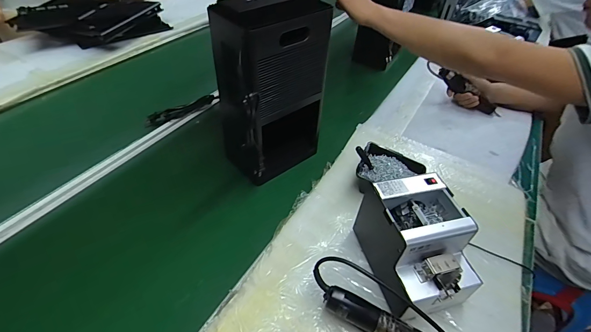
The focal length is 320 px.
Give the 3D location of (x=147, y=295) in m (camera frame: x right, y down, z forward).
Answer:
(-0.329, 0.287, 0.721)

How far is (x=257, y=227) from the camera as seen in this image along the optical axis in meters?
0.735

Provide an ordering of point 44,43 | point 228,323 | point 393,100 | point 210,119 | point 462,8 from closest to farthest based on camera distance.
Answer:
point 228,323 < point 210,119 < point 393,100 < point 44,43 < point 462,8

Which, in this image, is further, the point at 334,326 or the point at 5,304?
the point at 5,304

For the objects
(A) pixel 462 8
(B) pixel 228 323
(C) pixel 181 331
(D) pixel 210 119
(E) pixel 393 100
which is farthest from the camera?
(A) pixel 462 8

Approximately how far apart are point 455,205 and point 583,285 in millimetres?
627

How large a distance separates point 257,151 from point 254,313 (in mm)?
282

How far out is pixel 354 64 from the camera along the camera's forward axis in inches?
54.13

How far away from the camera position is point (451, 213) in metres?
0.537

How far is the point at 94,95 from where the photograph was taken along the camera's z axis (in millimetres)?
1059

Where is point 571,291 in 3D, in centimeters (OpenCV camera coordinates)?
(77.1, 35.1, 90.5)

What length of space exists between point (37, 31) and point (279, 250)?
1.244 metres

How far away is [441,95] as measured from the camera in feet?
3.394

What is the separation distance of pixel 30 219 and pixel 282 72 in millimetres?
571

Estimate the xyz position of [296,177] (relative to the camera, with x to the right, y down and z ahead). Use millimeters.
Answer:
(3, 27, 771)

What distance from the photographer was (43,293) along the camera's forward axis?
0.628m

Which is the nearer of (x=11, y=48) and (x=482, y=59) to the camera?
(x=482, y=59)

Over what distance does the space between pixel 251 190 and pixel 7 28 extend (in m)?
1.213

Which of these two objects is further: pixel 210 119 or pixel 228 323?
pixel 210 119

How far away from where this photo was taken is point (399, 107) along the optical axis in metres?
1.008

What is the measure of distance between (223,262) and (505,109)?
3.001ft

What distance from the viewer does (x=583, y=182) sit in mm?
793

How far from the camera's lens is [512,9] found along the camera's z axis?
1.451 m
